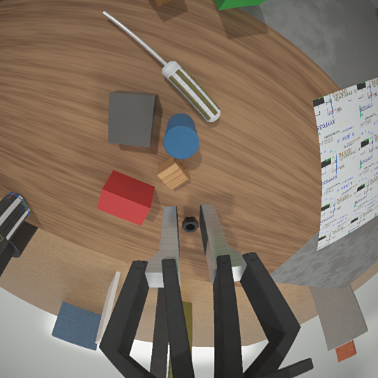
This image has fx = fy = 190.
Q1. Checking: how far is the screwdriver seen at (180, 80) from the block seen at (172, 172)?
1) 8.7 cm
2) 4.2 cm
3) 6.1 cm
4) 12.6 cm
A1. 1)

Q2. is the nut seen at (191, 226) behind the block seen at (172, 172) depth-wise
1) No
2) Yes
A2. 2)

Q3. More than 13 cm between the camera and point (22, 148)?
1) No
2) Yes
A3. 2)

Q4. At what distance from the camera does point (356, 243) appear?
1) 33.3 cm
2) 22.5 cm
A4. 1)

Q5. Okay, point (77, 269) versus the cylinder seen at (180, 137): which one's closer to the camera?
1) point (77, 269)
2) the cylinder seen at (180, 137)
A5. 2)

